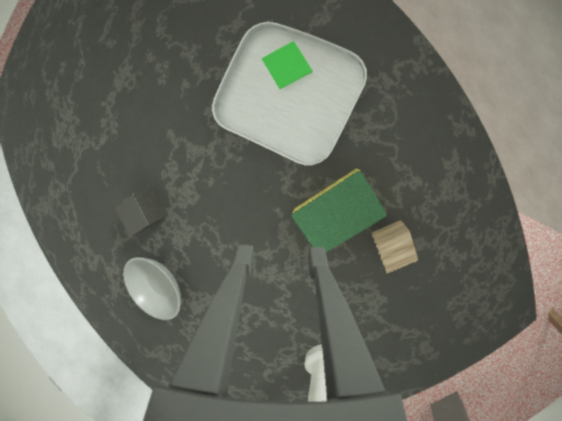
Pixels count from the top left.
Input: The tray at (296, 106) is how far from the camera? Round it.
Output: 31 cm
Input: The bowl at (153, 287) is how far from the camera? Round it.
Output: 45 cm
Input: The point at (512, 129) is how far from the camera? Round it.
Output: 45 cm
